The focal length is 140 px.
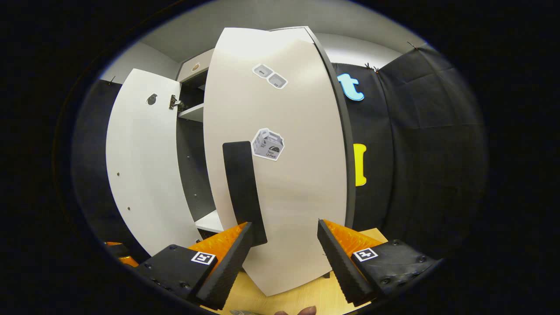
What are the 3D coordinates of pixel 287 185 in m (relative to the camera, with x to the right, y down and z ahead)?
(0.012, 0.052, 0.258)

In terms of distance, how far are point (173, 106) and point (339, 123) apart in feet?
1.625

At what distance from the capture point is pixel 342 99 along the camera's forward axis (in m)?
0.248

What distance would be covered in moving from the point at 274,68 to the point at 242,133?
177 millimetres

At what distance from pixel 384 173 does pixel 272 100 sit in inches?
38.26

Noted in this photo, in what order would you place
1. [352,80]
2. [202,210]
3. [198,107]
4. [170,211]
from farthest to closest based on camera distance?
[352,80], [202,210], [198,107], [170,211]

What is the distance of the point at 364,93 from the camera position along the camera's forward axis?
80.0 cm

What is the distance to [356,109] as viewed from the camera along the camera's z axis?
2.686ft

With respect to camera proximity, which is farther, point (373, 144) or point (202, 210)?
point (373, 144)

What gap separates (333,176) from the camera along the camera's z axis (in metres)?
0.259

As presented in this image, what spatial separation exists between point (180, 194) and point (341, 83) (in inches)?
46.48

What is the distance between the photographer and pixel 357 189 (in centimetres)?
84.5

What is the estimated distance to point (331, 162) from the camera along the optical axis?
25.8cm

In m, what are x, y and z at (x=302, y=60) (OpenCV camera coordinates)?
(0.051, -0.264, 0.243)

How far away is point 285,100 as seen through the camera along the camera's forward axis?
0.247 meters

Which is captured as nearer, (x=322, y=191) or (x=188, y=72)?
(x=322, y=191)

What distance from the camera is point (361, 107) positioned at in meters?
0.812

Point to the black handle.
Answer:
(243,188)
